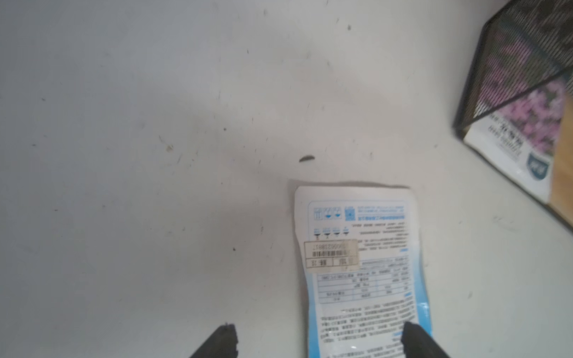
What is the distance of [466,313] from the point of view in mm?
181

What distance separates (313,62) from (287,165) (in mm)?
84

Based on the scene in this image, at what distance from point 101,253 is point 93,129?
0.212ft

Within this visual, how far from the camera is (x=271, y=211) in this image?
154 mm

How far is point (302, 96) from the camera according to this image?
0.182 metres

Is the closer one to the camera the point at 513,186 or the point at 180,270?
the point at 180,270

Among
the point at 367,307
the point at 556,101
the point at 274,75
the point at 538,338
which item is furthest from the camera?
the point at 556,101

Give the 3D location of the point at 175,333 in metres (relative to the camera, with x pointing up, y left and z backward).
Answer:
(-0.078, 0.059, -0.129)

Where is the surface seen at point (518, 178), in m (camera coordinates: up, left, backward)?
(0.001, -0.238, -0.226)

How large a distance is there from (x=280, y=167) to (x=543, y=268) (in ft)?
0.963

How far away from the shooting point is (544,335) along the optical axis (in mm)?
203

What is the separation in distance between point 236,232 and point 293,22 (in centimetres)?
15.8

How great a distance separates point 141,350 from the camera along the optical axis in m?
0.124

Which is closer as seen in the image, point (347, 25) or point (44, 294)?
point (44, 294)

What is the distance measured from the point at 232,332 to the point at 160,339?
2.61 inches

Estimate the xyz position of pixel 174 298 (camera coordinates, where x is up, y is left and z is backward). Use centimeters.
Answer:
(-6.1, 6.0, -13.1)

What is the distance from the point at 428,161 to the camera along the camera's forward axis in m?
0.204

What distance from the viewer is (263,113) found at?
170 millimetres

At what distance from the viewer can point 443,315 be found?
17.4 centimetres

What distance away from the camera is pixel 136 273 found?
0.429 ft

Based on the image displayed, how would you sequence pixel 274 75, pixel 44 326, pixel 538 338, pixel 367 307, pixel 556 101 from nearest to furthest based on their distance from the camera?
1. pixel 44 326
2. pixel 367 307
3. pixel 274 75
4. pixel 538 338
5. pixel 556 101

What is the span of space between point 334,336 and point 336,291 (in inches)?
1.03

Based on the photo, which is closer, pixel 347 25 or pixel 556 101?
pixel 347 25
